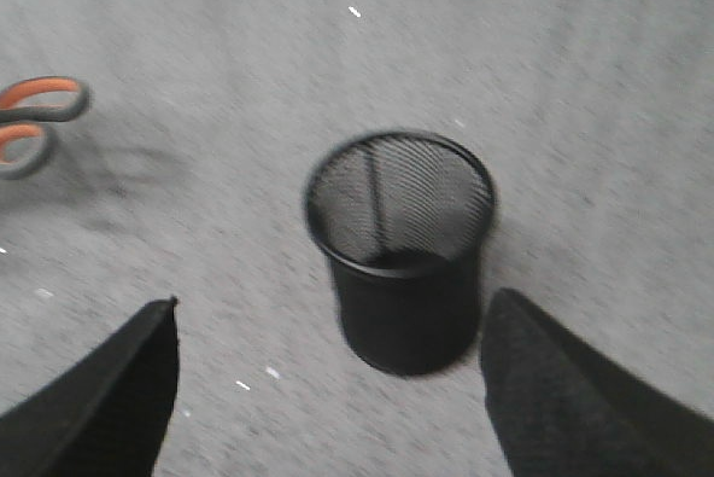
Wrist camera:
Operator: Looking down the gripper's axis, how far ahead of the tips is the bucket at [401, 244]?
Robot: About 21.3 centimetres
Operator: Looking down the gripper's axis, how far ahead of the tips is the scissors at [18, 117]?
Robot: About 26.5 centimetres
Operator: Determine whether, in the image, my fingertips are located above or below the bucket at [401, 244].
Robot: Below
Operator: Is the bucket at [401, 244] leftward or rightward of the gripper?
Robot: Right
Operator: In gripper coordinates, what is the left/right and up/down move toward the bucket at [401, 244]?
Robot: Right by 4.3 centimetres, then down by 8.9 centimetres
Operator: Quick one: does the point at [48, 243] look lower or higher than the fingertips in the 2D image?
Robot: Higher
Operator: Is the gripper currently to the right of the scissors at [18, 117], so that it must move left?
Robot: Yes
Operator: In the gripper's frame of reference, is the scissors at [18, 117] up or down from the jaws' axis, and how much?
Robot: Down by 2.5 centimetres
